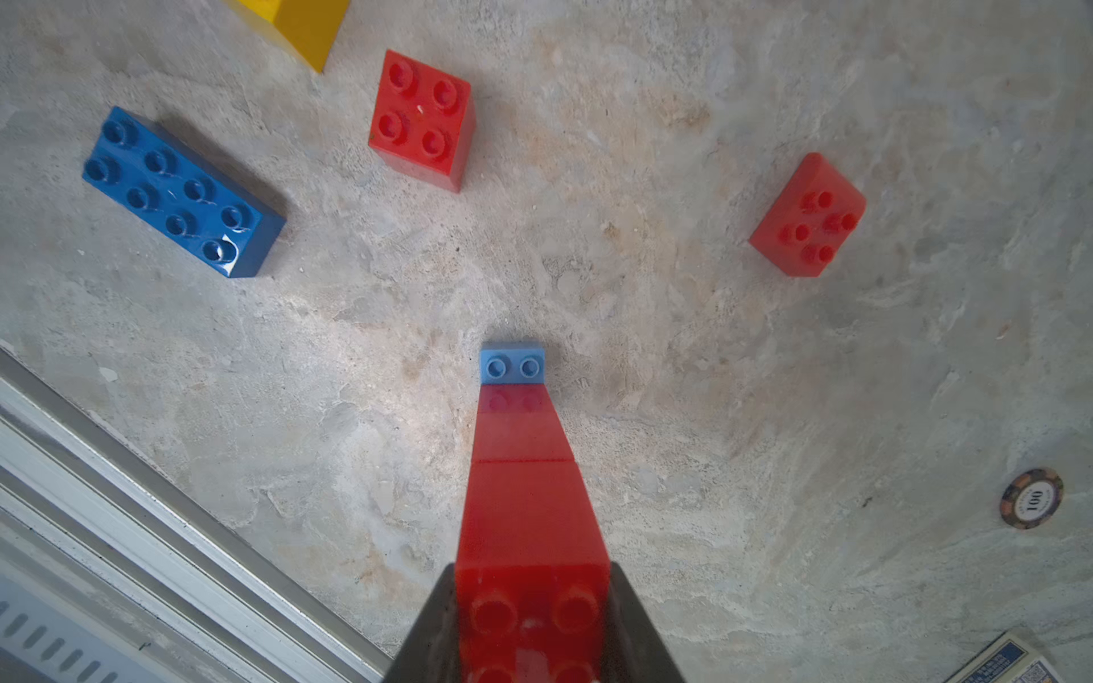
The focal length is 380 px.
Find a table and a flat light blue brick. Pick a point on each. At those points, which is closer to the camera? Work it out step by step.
Table: at (739, 366), depth ≈ 21.8 cm
Flat light blue brick: at (511, 362), depth ≈ 18.8 cm
Compare the depths: 18.8 < 21.8
Closer to the camera: flat light blue brick
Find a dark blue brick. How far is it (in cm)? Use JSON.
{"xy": [183, 192], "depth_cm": 15.7}
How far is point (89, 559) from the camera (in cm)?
21.1
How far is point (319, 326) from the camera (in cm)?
19.5
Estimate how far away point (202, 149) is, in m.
0.174
